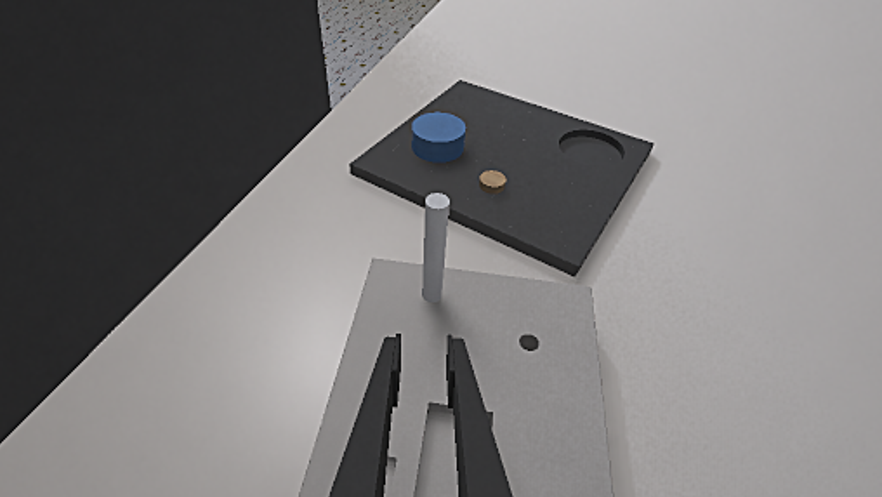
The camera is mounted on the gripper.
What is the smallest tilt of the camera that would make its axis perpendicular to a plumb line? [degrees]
Around 46°
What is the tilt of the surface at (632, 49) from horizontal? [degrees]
Around 0°
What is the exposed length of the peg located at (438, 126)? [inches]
Around 0.7 in
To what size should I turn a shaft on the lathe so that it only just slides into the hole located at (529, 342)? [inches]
Around 0.4 in
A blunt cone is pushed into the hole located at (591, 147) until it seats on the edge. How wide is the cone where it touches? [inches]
Around 1.9 in
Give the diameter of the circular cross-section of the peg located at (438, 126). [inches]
Around 1.5 in
